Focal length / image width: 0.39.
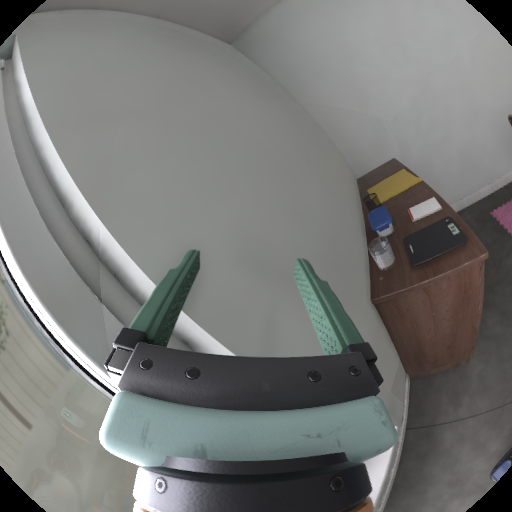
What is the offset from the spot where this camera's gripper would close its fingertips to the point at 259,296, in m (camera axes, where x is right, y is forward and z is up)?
(0.011, 0.075, -0.044)

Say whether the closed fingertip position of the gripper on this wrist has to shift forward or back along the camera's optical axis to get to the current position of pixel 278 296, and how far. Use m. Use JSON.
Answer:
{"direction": "forward", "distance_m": 0.099}

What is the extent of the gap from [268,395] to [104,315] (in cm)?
20.1

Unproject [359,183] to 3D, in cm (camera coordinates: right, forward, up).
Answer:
(84.7, 140.7, 59.3)

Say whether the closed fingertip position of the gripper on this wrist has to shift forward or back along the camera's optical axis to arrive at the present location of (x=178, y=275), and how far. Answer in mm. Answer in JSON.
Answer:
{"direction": "back", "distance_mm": 49}

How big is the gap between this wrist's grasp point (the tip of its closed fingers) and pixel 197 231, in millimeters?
82

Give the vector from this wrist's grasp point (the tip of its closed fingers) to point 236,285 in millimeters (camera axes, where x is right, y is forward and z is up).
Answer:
(-15, 57, -28)

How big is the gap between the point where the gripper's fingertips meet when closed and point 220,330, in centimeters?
7.8

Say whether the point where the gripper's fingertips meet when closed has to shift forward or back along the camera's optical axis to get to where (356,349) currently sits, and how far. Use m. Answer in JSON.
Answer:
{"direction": "back", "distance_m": 0.095}

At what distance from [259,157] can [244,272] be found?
0.896ft

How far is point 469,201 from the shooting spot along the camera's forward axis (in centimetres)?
108.1

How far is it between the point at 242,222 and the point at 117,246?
0.17 meters

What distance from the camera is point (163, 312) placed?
8.7 cm

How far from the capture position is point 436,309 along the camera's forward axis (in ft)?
1.51

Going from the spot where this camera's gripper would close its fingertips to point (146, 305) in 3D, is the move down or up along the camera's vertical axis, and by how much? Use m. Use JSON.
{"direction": "down", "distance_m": 0.019}

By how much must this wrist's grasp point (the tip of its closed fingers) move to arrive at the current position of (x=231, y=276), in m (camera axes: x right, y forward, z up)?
(-0.021, 0.057, -0.017)

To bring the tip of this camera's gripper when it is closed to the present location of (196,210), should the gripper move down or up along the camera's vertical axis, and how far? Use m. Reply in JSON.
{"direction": "up", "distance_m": 0.060}

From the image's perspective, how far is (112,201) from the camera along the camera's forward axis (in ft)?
0.51

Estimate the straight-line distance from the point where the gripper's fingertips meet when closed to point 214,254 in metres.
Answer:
0.07

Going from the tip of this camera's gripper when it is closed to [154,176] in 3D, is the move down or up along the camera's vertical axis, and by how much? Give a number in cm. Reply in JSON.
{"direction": "up", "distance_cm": 9.8}
